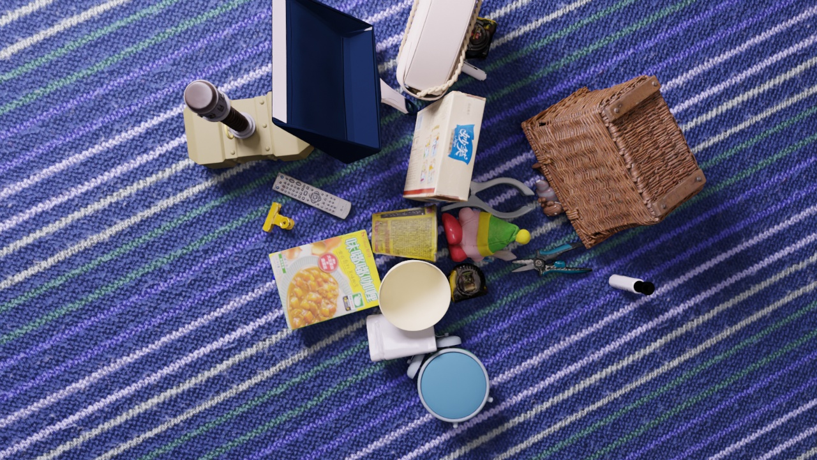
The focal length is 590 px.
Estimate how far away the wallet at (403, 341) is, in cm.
99.8
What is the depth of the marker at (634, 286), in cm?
100.6
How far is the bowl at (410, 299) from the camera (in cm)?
97.9
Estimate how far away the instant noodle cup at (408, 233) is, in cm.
98.2
